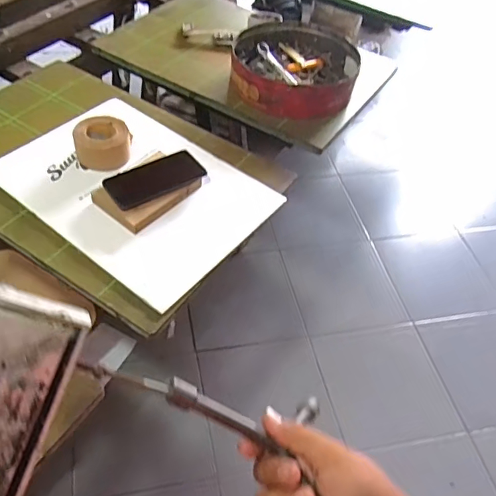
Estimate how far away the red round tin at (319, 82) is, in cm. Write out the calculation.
Endpoints: (231, 70), (360, 70)
Physical size ≈ 27.4 cm
Size in the image = 360 - 231 = 129 px
Focal length ≈ 480 px
Distance = focal length · physical size / size in the image = 480 · 27.4 / 129 = 102.0 cm
